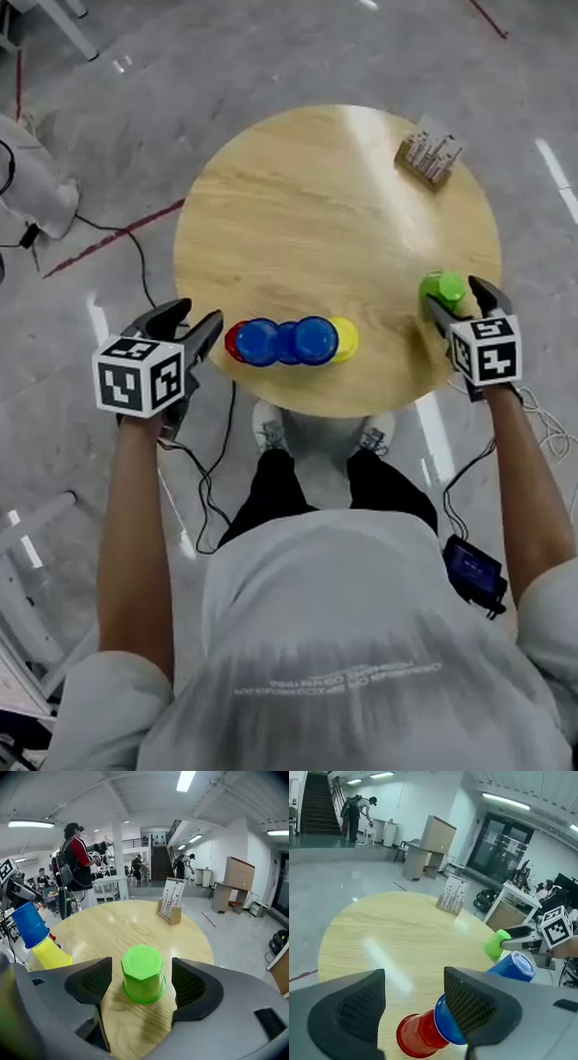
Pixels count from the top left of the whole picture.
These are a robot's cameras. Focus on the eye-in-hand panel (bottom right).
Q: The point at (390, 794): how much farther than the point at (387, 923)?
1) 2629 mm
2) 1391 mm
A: 1) 2629 mm
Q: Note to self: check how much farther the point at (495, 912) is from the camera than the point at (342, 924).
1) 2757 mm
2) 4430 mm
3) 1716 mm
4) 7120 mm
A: 3) 1716 mm
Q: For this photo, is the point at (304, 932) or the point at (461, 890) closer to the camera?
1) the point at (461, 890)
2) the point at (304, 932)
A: 1) the point at (461, 890)
